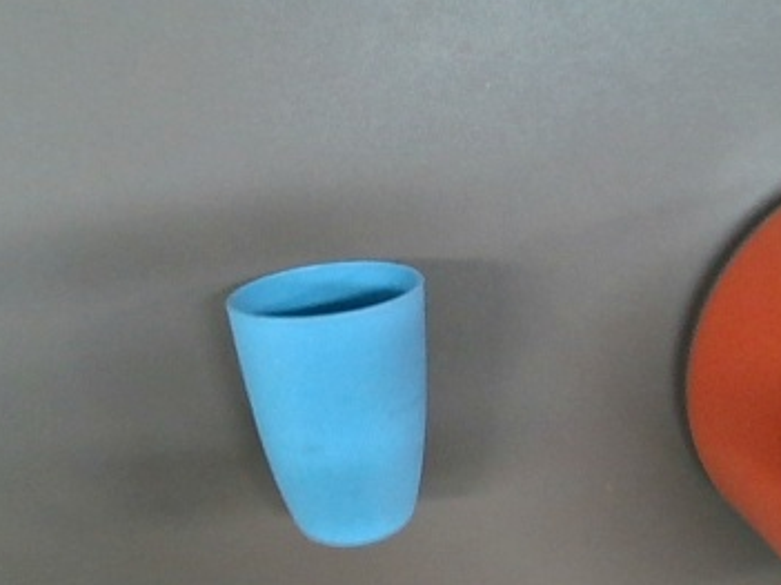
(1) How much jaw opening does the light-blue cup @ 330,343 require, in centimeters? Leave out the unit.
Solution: 6.8
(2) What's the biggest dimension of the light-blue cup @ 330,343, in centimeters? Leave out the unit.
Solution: 11.9
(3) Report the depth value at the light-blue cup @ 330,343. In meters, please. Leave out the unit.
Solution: 0.308
